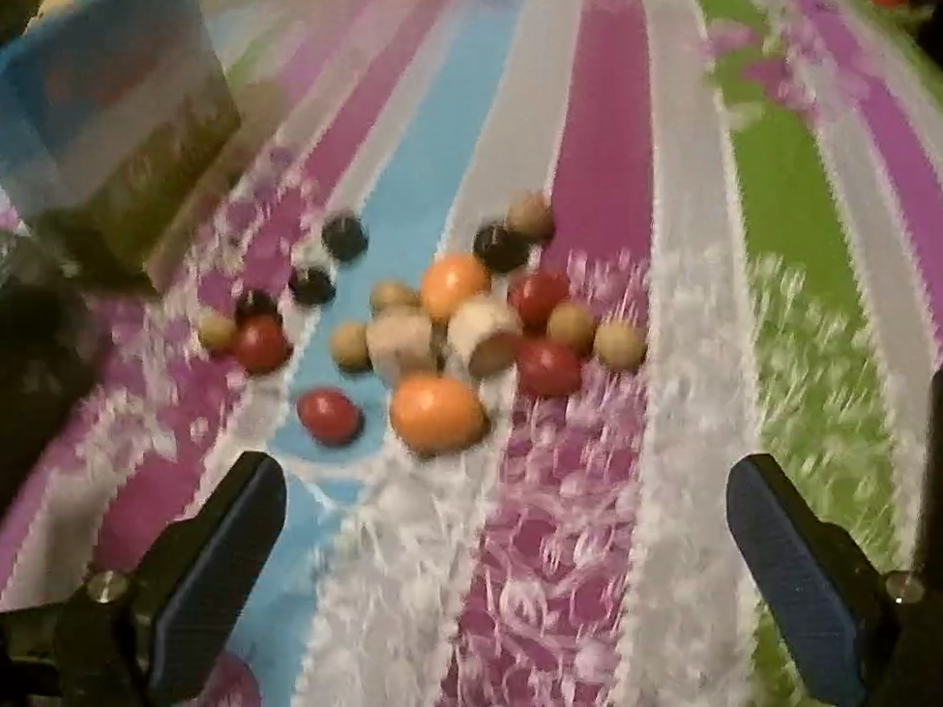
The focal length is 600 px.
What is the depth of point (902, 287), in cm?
25.9
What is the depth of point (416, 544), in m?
0.226
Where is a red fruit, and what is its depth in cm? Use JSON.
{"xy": [546, 368], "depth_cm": 25.6}
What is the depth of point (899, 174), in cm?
30.7
